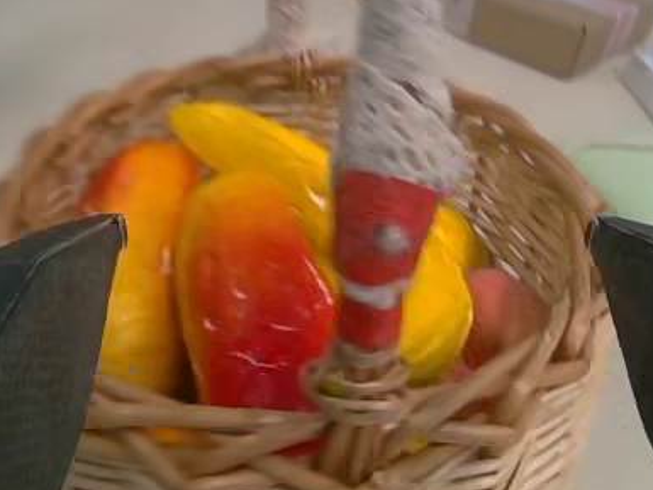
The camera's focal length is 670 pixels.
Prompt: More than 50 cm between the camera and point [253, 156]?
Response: No

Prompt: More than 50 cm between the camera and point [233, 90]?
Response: No

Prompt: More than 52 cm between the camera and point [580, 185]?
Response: No

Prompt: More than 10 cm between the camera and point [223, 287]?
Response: Yes

